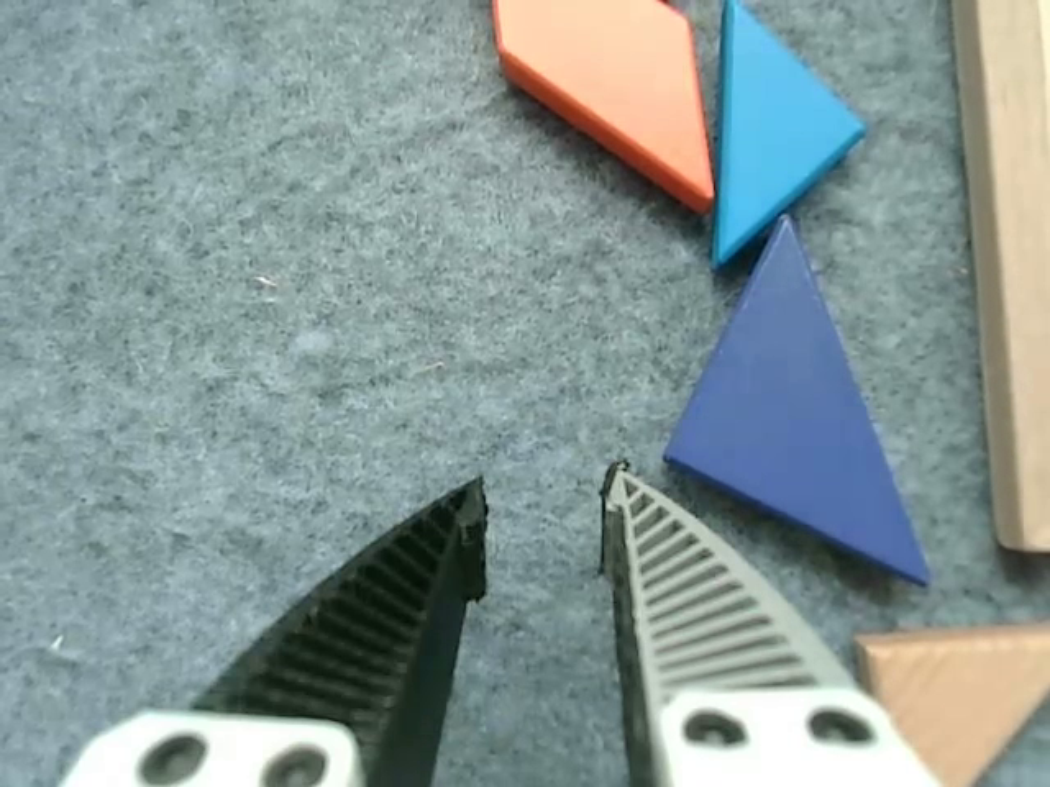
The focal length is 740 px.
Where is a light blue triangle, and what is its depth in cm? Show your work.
Position in the image: (775, 130)
Opposite edges: (715, 134), (860, 138)
Size in the image = sqrt((860 - 715)**2 + (138 - 134)**2) = 145 px
Physical size ~ 2.4 cm
Distance from the camera = focal length * physical size / size in the image = 740 * 2.4 / 145 = 12.2 cm
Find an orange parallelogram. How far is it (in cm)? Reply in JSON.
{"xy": [611, 74], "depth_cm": 13.3}
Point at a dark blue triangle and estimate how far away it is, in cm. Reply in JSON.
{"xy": [794, 417], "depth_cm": 12.4}
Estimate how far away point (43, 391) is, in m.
0.15
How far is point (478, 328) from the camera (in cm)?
14.3
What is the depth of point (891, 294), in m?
0.13
